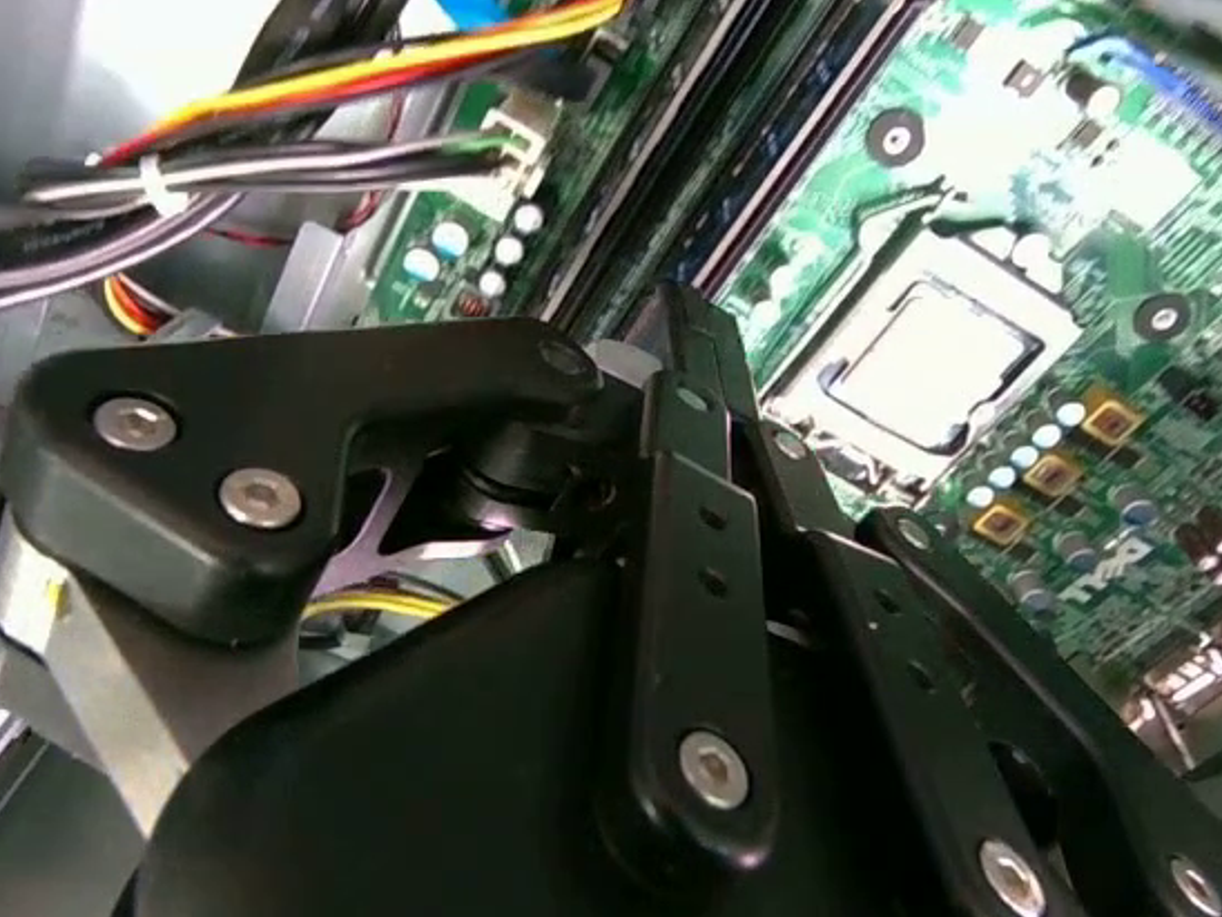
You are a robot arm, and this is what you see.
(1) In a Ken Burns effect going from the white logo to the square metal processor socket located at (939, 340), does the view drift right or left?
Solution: left
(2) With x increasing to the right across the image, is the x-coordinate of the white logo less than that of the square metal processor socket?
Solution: no
